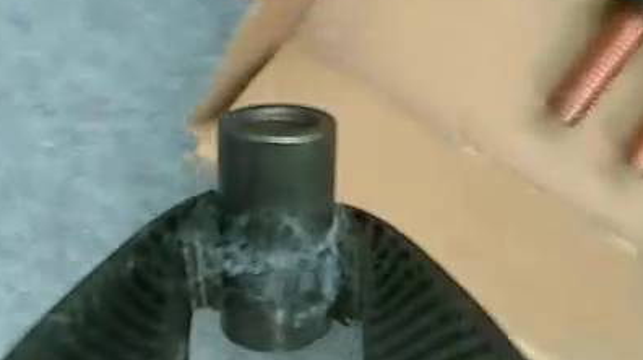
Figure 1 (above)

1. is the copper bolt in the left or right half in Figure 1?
Right.
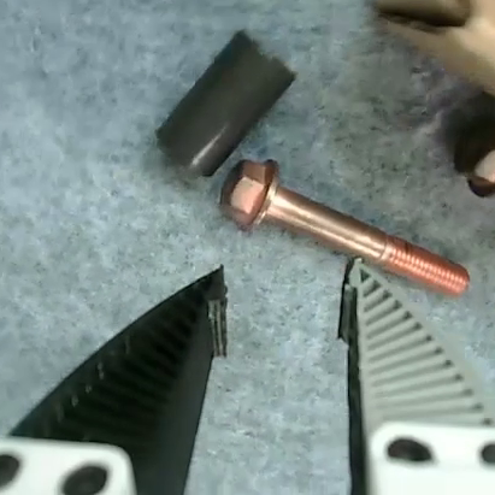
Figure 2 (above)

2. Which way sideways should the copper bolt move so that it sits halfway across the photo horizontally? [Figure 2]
Left.
